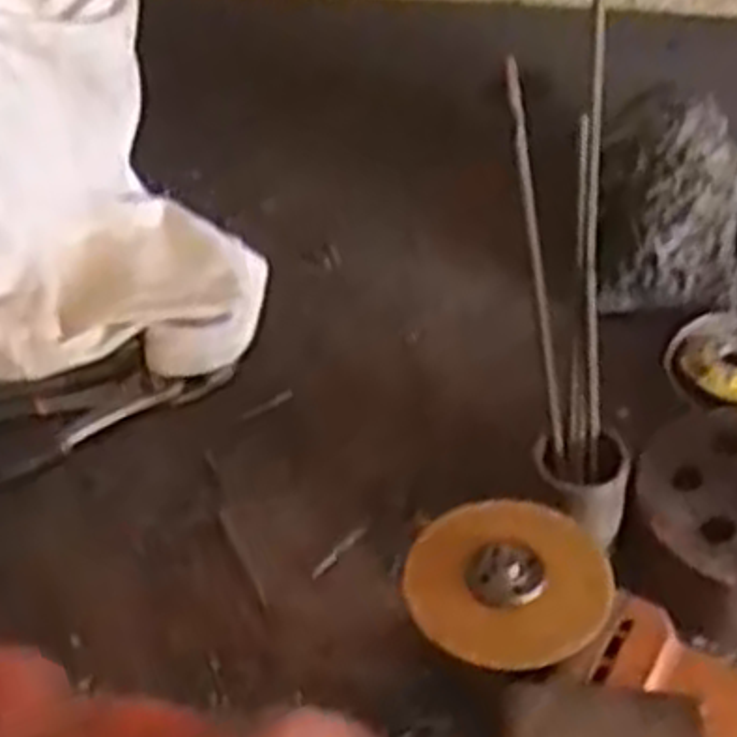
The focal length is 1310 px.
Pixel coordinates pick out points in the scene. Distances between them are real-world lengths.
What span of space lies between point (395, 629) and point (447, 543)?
0.101m

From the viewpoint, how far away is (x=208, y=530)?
2.118ft

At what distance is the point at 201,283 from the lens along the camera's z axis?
694 mm

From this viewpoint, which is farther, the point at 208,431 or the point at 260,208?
the point at 260,208

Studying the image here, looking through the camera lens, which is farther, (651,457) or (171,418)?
(171,418)

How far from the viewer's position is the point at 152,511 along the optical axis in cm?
64.8

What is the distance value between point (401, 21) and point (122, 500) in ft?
1.401

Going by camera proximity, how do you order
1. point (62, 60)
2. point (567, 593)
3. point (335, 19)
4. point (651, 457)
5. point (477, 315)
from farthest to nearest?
point (335, 19) > point (477, 315) > point (62, 60) > point (651, 457) > point (567, 593)

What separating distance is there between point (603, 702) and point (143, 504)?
0.309 m

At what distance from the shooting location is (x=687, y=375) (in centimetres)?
67.4

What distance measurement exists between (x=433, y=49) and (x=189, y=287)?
0.284 m

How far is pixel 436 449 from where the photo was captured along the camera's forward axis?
0.630 metres

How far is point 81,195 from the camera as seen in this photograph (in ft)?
2.371

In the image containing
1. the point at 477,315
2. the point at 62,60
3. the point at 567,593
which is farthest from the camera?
the point at 477,315

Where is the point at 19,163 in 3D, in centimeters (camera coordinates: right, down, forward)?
(-18.4, -10.8, 69.0)

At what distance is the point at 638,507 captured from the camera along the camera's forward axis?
0.581 m

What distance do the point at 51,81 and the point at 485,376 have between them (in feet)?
0.909

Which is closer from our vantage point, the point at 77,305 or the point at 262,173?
the point at 77,305

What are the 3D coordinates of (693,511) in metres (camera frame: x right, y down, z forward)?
(0.145, 0.064, 0.581)

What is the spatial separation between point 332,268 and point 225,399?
0.352ft

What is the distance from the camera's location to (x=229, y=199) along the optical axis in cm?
78.3

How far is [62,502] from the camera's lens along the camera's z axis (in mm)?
649

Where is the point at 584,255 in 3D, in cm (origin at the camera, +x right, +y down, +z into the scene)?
(8.8, -4.6, 52.9)
